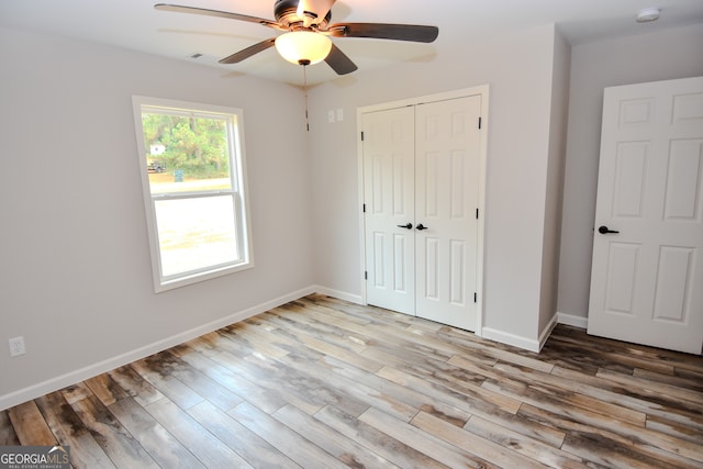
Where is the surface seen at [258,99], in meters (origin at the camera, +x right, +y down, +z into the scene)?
(-0.96, -1.39, 3.75)

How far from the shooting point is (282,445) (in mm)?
2043

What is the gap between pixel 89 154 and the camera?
8.82 ft

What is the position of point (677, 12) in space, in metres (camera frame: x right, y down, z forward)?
(2.19, -1.49, 2.45)

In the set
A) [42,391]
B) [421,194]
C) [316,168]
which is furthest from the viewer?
[316,168]

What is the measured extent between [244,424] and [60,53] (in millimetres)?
2788

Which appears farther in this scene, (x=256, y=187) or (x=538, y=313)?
(x=256, y=187)

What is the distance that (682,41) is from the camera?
273cm

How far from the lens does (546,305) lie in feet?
10.4

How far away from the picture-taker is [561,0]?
223 cm

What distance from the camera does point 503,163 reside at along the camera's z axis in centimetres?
297

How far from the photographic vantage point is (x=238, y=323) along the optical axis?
3.73 m

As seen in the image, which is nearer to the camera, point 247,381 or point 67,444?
point 67,444

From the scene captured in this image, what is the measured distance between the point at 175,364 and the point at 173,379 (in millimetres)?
252

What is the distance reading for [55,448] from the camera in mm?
2047

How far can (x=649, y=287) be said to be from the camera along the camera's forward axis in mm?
2965

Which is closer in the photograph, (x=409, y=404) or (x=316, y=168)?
(x=409, y=404)

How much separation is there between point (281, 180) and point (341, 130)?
0.87 m

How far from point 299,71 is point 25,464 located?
3476 millimetres

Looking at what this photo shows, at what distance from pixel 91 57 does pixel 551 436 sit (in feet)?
12.8

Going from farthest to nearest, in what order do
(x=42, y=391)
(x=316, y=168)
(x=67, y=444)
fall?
(x=316, y=168) → (x=42, y=391) → (x=67, y=444)

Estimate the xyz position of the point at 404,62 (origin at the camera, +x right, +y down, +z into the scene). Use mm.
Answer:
(489, -1583, 3344)

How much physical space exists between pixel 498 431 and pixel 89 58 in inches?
145
